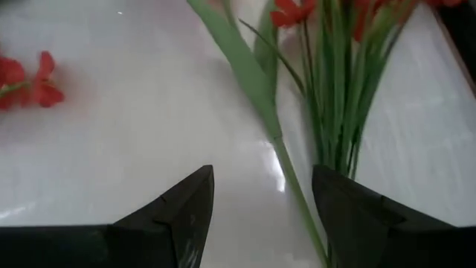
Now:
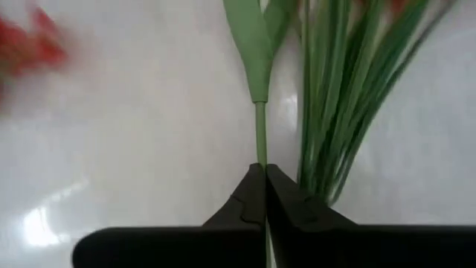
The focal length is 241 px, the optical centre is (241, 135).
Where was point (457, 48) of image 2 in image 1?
[413, 145]
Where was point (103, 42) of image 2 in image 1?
[107, 90]
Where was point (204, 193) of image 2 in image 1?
hidden
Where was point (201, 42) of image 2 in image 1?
[201, 106]
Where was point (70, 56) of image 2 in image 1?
[69, 98]
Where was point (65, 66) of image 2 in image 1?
[62, 107]
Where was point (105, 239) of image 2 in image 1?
on the gripper
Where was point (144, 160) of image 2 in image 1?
[128, 212]
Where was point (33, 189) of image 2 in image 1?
out of view
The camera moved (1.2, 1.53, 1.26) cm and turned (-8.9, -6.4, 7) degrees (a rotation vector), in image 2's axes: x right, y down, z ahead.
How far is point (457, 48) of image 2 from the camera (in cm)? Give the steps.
Match in image 1: (413, 145)
Lens distortion: small
Without the rotation = (413, 145) rotated by (8.9, 6.4, -7) degrees = (458, 81)
Shift in y = 81 − 48 = 33 px
Pixels from centre = 81 − 135 = -54 px
Depth = (focal length × move down − pixels from centre × move ahead) ÷ shift = (241 × 1.53 − (-54) × 1.26) ÷ 33 = (368.73 − (-68.04)) ÷ 33 = 436.77 ÷ 33 = 13.2 cm
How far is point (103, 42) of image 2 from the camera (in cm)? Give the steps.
Match in image 1: (107, 90)
Lens distortion: small
Without the rotation = (107, 90) rotated by (8.9, 6.4, -7) degrees = (130, 69)
Shift in x = 130 − 103 = 27 px
Pixels from centre = 130 − 241 = -111 px
Depth = (focal length × move right − pixels from centre × move ahead) ÷ shift = (241 × 1.2 − (-111) × 1.26) ÷ 27 = (289.2 − (-139.86)) ÷ 27 = 429.06 ÷ 27 = 15.9 cm
